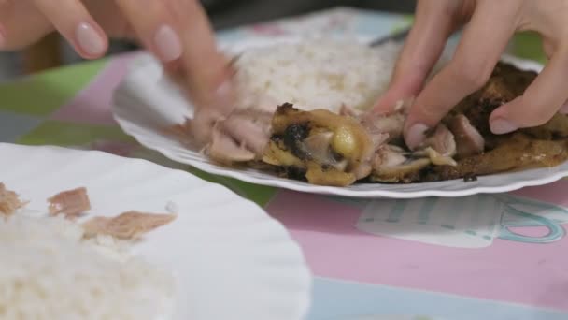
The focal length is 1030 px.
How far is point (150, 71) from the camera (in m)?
0.604
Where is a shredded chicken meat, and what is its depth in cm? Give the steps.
Pixel: (126, 225)
Endpoints: (83, 228), (175, 218)
Apparent span = sqrt((175 - 83)^2 + (228 - 218)^2) = 93 px
Physical span ≈ 3.7 cm
Depth = focal length * physical span / apparent span = 1030 * 3.7 / 93 = 41.0 cm
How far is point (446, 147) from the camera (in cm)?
49.2
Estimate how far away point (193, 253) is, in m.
0.401
